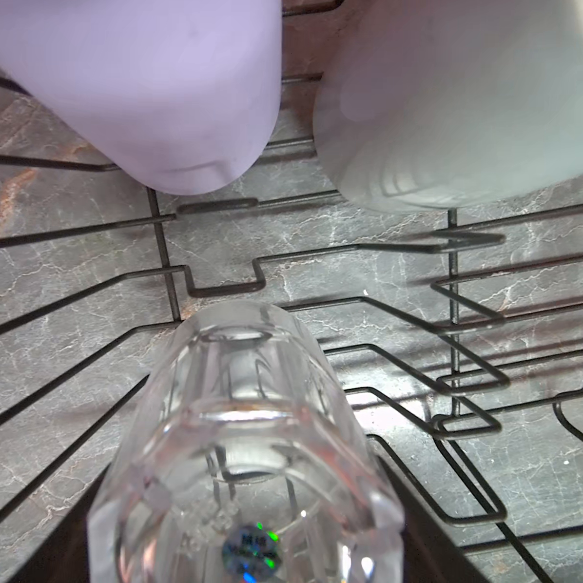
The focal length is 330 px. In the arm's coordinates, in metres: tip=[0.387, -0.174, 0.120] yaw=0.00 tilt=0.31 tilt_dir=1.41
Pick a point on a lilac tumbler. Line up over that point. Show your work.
Lilac tumbler: at (157, 76)
Going straight down, the gripper lands at: (234, 348)
Error right in the image ≈ -0.016 m
Error up in the image ≈ 0.093 m
Image right, in the arm's axes = (cos(yaw), sin(yaw)) = (cos(0.00), sin(0.00)) = (1.000, 0.000)
Image up, in the arm's axes = (-sin(yaw), cos(yaw)) = (0.000, 1.000)
Move = error right × image right + error up × image up = -0.016 × (1.000, 0.000) + 0.093 × (0.000, 1.000) = (-0.016, 0.093) m
Target = tip + move = (0.387, -0.174) + (-0.016, 0.093) = (0.371, -0.081) m
Distance to move = √((-0.016)² + 0.093²) = 0.094 m
Lined up before the move (within 0.02 m)? 0.094 ≥ 0.02, so no
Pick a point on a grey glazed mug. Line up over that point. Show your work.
Grey glazed mug: at (476, 100)
Going straight down, the gripper lands at: (234, 348)
Error right in the image ≈ 0.053 m
Error up in the image ≈ 0.093 m
Image right, in the arm's axes = (cos(yaw), sin(yaw)) = (cos(0.00), sin(0.00)) = (1.000, 0.000)
Image up, in the arm's axes = (-sin(yaw), cos(yaw)) = (0.000, 1.000)
Move = error right × image right + error up × image up = 0.053 × (1.000, 0.000) + 0.093 × (0.000, 1.000) = (0.053, 0.093) m
Target = tip + move = (0.387, -0.174) + (0.053, 0.093) = (0.440, -0.081) m
Distance to move = √(0.053² + 0.093²) = 0.107 m
Lined up before the move (within 0.02 m)? 0.107 ≥ 0.02, so no
